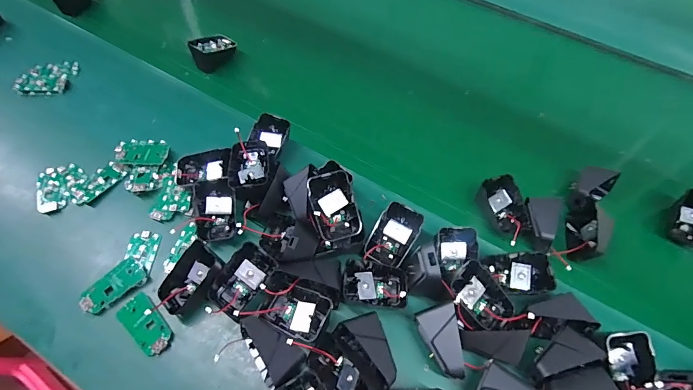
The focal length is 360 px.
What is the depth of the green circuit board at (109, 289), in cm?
37.4
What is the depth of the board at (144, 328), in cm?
35.8
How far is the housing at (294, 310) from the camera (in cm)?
35.1
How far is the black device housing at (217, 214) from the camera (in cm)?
40.7
